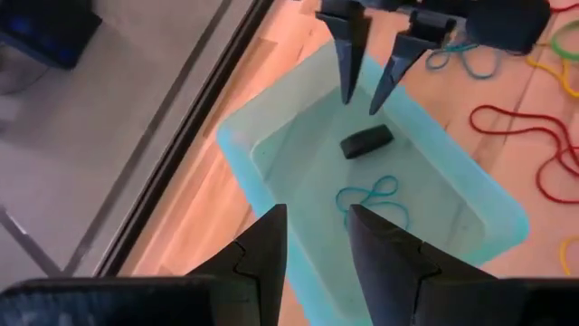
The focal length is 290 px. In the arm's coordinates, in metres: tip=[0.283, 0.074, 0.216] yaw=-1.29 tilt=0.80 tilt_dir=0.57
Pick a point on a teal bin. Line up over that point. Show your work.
Teal bin: pixel (280, 136)
Going straight down, the gripper lands at: (363, 264)
Gap right in the image ≈ -0.088 m
Gap up in the image ≈ 0.160 m
Image right, in the arm's axes = (cos(yaw), sin(yaw)) = (cos(-1.29), sin(-1.29)) = (0.277, -0.961)
Image up, in the arm's axes = (-sin(yaw), cos(yaw)) = (0.961, 0.277)
Move = gap right × image right + gap up × image up = -0.088 × (0.277, -0.961) + 0.160 × (0.961, 0.277) = (0.129, 0.129) m
New position = tip + move = (0.283, 0.074) + (0.129, 0.129) = (0.412, 0.203) m
Distance to move = √(0.129² + 0.129²) = 0.182 m
Already lined up (within 0.02 m)? 0.182 ≥ 0.02, so no
